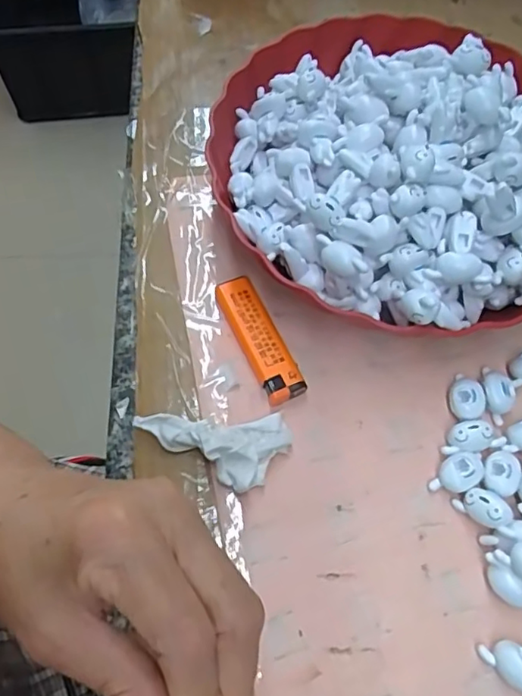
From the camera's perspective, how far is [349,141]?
327 millimetres

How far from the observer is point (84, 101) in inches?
55.41

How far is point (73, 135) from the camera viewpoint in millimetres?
1349

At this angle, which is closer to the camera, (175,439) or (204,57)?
(175,439)

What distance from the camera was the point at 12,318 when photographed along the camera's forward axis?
1.30 m

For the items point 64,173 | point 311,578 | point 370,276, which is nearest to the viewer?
point 311,578

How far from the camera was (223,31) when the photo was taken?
46.8 cm

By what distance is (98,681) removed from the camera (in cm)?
19.2

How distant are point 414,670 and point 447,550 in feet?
0.19

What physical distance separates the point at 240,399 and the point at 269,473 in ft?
0.15

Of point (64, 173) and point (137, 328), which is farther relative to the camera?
point (64, 173)

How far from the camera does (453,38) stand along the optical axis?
0.40 metres

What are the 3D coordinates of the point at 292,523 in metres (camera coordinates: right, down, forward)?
(0.016, 0.091, 0.297)

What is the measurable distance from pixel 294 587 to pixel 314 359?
4.90 inches

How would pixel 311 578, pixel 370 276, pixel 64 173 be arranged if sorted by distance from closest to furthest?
1. pixel 311 578
2. pixel 370 276
3. pixel 64 173

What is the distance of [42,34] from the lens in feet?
3.97

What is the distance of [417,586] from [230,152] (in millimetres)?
277

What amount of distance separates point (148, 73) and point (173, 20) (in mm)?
70

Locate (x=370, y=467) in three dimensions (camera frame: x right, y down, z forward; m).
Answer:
(0.060, 0.066, 0.313)

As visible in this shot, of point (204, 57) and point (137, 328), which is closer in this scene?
point (137, 328)

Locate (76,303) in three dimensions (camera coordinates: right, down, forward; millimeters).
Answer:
(-424, -102, 1301)

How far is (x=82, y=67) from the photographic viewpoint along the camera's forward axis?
1.31 metres

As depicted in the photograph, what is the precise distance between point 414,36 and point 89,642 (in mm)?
421
